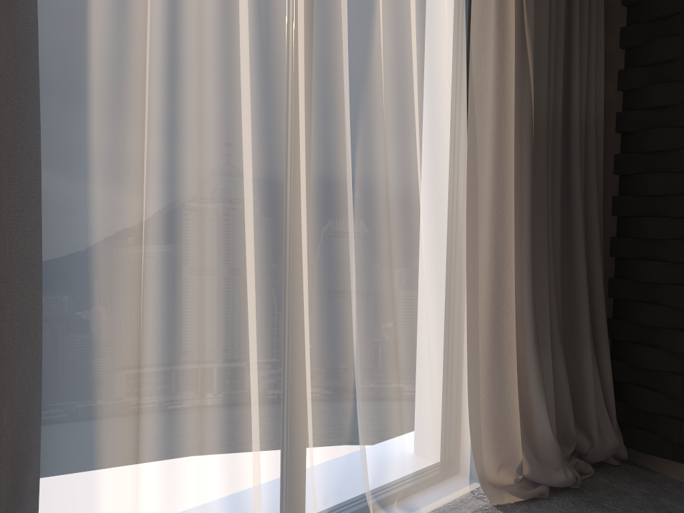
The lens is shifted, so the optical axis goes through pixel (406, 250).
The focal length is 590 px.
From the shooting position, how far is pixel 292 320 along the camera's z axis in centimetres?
170

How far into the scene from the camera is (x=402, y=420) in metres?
2.13

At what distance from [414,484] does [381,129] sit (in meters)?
1.32

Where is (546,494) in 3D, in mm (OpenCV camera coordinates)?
(583, 1022, 2460)

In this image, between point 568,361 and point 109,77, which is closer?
point 109,77

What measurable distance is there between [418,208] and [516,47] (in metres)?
0.85

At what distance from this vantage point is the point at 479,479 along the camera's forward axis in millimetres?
2382

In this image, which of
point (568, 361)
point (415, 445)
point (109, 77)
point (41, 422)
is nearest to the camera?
point (41, 422)

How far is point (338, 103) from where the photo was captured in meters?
1.78

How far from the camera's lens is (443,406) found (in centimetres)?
231

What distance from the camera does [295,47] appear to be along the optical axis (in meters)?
1.64

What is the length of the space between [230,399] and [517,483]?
145 cm

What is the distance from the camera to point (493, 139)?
2.36 m

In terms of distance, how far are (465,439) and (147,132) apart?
1.68m

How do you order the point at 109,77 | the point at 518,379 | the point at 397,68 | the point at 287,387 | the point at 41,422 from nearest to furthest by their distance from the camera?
the point at 41,422 < the point at 109,77 < the point at 287,387 < the point at 397,68 < the point at 518,379

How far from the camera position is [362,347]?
6.59 ft

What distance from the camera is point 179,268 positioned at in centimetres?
148

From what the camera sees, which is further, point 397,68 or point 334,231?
point 397,68

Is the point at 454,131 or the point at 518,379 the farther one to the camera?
the point at 518,379

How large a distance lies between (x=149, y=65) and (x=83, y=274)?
1.76 ft

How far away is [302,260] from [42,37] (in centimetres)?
81

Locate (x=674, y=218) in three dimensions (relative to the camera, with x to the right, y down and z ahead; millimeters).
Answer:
(1190, -145, 2613)

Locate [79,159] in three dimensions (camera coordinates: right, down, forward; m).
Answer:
(-0.74, -0.21, 1.32)
